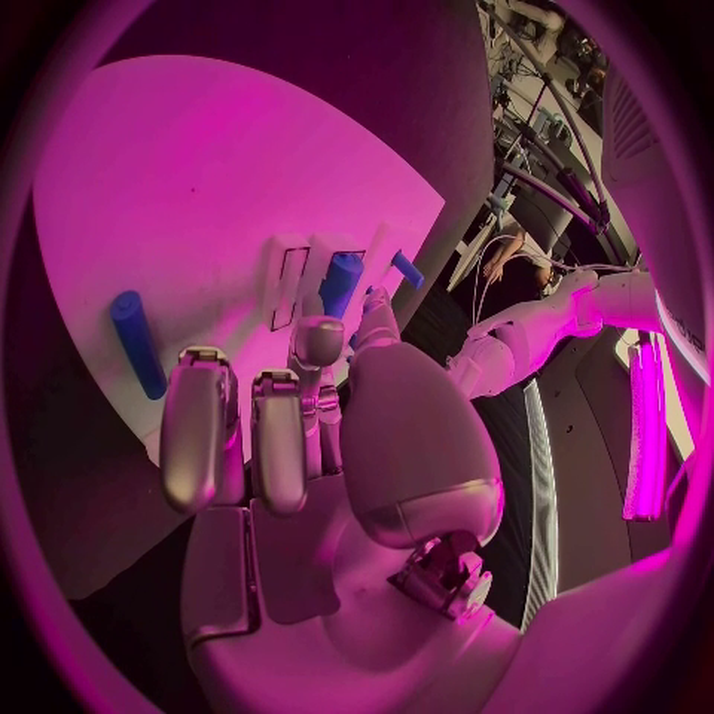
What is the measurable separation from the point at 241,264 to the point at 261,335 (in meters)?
0.058

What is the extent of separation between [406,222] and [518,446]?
222.0cm

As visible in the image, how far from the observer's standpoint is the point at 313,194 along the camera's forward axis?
0.102 metres

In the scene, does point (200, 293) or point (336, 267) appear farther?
point (336, 267)

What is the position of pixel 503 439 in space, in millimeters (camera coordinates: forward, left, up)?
(1440, -1371, -602)

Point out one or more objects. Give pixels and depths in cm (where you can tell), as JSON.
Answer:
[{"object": "blue peg", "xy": [137, 341]}, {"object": "block", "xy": [342, 278], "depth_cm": 13.2}]

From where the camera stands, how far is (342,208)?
0.418 ft

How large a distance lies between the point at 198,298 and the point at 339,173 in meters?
0.101

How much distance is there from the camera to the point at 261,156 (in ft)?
0.219

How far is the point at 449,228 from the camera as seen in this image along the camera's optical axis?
0.376 metres

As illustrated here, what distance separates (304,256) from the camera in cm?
11.3

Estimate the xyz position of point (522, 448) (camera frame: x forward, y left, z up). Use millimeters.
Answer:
(1537, -1774, -765)

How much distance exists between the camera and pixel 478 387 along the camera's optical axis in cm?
30.1

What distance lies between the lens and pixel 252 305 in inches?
4.76

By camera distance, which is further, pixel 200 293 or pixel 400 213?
pixel 400 213

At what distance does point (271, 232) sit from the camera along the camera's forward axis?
9.8 centimetres

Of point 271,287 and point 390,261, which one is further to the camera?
point 390,261

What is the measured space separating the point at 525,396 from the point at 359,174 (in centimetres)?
320.5
